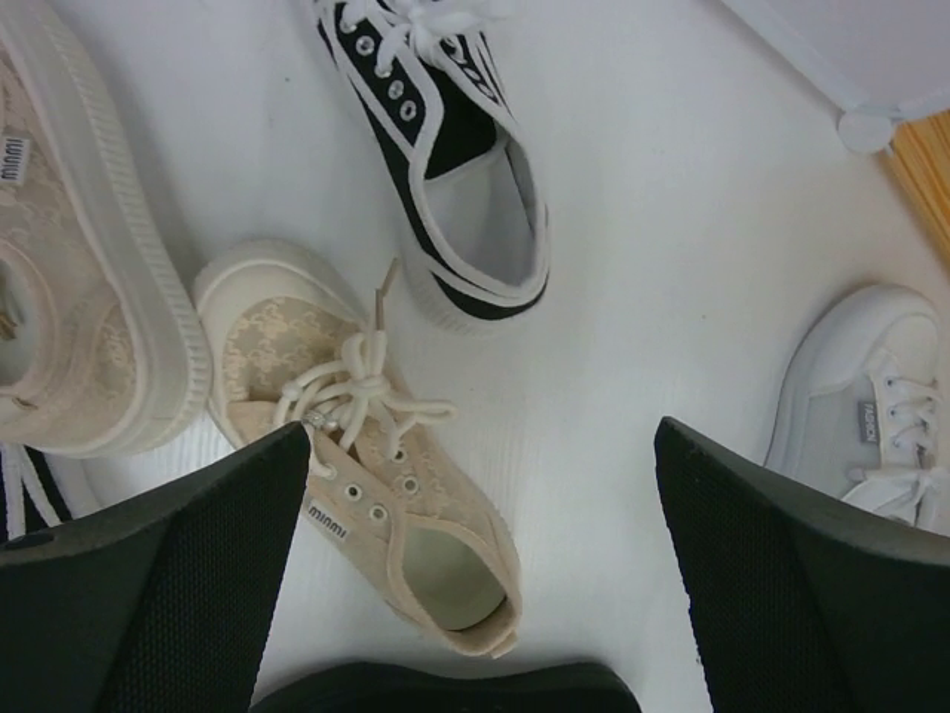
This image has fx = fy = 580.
To push the beige shoe at (294, 352) away from the white sneaker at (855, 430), should I put my hand on the right or left side of the beige shoe at (294, 352), as seen from the camera?
right
Put a dot at the midpoint of the white sneaker and the black-and-white shoe at (413, 58): is the black-and-white shoe at (413, 58) to the dot's left or right?
left
